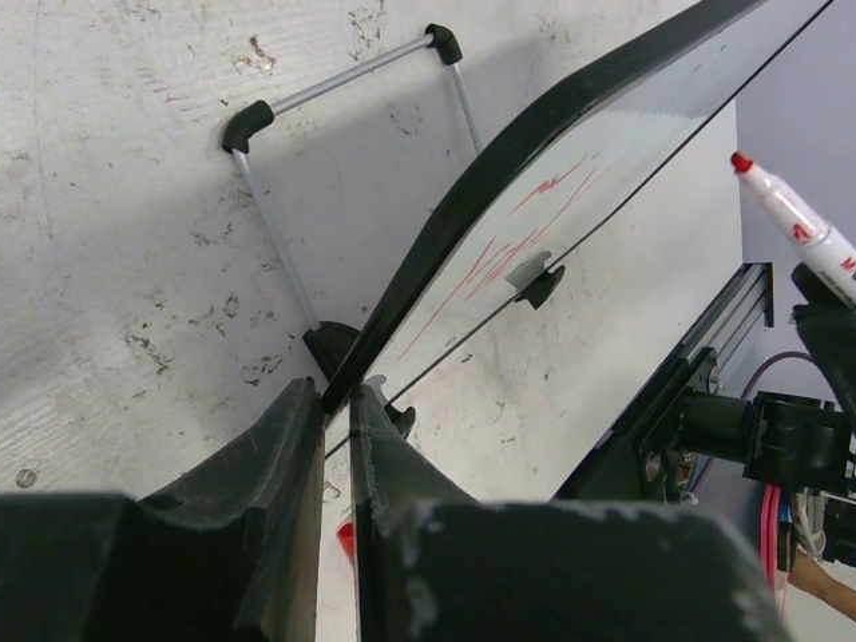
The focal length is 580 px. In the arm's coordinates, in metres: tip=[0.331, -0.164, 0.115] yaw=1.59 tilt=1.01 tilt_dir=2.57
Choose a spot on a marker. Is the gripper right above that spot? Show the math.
Marker: pixel (831, 257)
Spot straight below the gripper: (163, 348)
Offset right in the image ≈ 0.095 m
Offset up in the image ≈ 0.036 m
Image right, in the arm's axes = (cos(yaw), sin(yaw)) = (cos(1.59), sin(1.59)) = (-0.019, 1.000)
Image up, in the arm's axes = (-sin(yaw), cos(yaw)) = (-1.000, -0.019)
Move = offset right · image right + offset up · image up = 0.095 · (-0.019, 1.000) + 0.036 · (-1.000, -0.019) = (-0.038, 0.094) m
Goal = tip + move = (0.331, -0.164) + (-0.038, 0.094) = (0.293, -0.070) m
Length of the move = √((-0.038)² + 0.094²) = 0.101 m
Lined up (within 0.02 m)? 0.101 ≥ 0.02, so no
